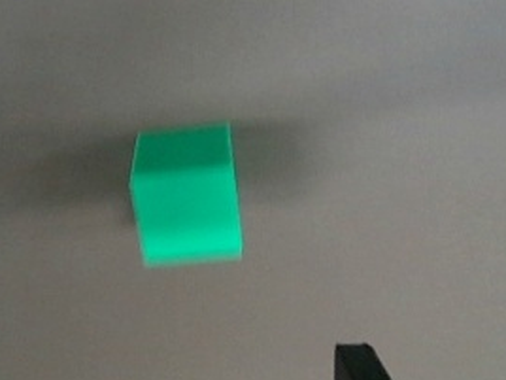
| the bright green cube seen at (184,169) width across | 3 cm. |
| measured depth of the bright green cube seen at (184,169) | 24 cm. |
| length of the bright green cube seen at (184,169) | 5 cm. |
